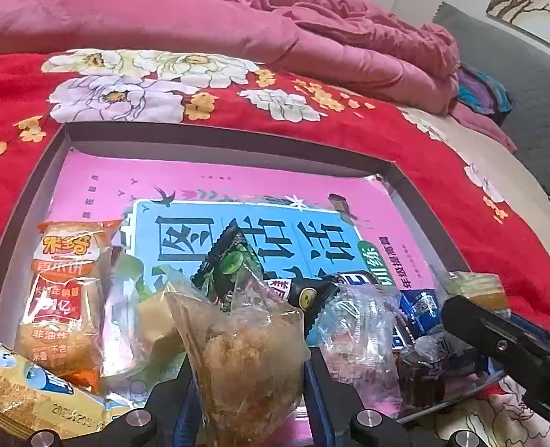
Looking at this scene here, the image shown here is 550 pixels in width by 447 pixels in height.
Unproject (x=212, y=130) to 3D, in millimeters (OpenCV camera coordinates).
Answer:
(-50, -77, 259)

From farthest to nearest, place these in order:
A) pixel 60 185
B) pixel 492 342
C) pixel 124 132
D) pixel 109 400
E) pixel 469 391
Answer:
pixel 124 132 > pixel 60 185 > pixel 469 391 > pixel 492 342 > pixel 109 400

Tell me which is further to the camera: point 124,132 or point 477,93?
point 477,93

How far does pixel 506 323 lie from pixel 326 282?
92mm

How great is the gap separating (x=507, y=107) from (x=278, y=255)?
1647 millimetres

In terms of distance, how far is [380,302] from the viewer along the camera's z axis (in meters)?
0.15

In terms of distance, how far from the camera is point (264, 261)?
0.665ft

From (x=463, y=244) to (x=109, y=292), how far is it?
0.31 meters

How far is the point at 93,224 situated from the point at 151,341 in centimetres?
7.7

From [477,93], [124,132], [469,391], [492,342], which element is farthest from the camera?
[477,93]

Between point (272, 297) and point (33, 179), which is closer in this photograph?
point (272, 297)

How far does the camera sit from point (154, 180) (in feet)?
0.75

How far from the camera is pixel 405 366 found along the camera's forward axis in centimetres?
14.4

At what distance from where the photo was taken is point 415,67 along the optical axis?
31.02 inches

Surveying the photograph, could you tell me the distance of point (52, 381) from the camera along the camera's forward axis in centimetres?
8.3

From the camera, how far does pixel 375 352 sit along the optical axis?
137mm

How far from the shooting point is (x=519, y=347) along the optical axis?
0.10 meters

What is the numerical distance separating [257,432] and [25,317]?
4.13 inches

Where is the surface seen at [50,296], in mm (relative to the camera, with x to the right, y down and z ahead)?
(-97, 28, 115)

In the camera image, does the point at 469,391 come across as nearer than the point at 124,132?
Yes

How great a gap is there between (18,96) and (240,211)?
294 mm

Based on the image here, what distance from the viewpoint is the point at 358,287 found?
0.16 meters

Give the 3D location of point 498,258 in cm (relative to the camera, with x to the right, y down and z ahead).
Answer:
(24.1, 2.9, 29.3)
